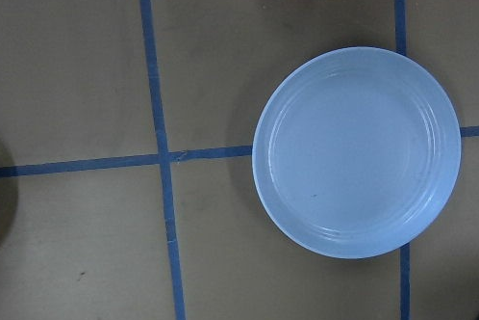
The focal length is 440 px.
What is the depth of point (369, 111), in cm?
43.9
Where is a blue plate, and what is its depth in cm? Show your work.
Position in the image: (357, 143)
Edges: (356, 47), (356, 257)
Apparent size = 257 - 47 = 210 px
True size ≈ 20.3 cm
Depth = focal length × true size / apparent size = 440 × 20.3 / 210 = 42.5 cm
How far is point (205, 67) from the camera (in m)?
0.428
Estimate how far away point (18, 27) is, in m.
0.413
